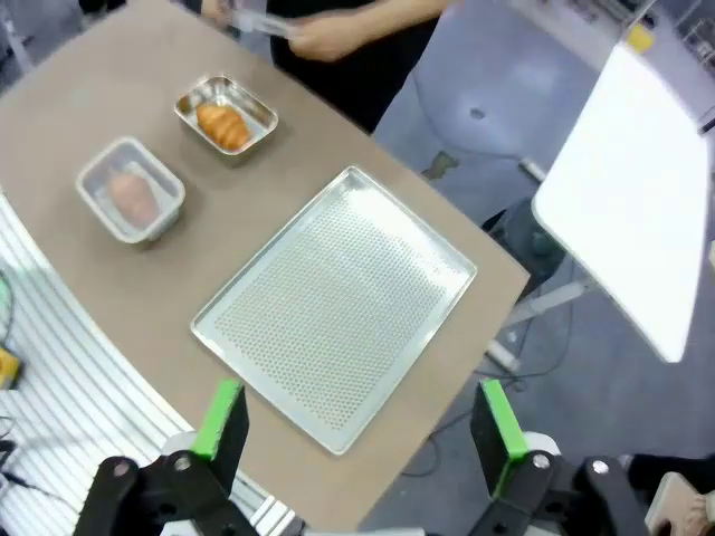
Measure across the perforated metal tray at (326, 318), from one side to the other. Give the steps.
Actual size ≈ 30.7 cm
Edges: (267, 243), (410, 366)
Size in pixels = √((410 - 267)² + (366 - 243)²) = 189 px
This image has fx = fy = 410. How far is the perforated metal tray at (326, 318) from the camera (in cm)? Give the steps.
Depth = focal length × actual size / size in pixels = 410 × 30.7 / 189 = 66.6 cm
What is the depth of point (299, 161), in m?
0.722
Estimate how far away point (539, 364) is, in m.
1.659
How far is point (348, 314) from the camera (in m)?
0.651
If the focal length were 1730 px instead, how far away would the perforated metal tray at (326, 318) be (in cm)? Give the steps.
Depth = focal length × actual size / size in pixels = 1730 × 30.7 / 189 = 281.0 cm
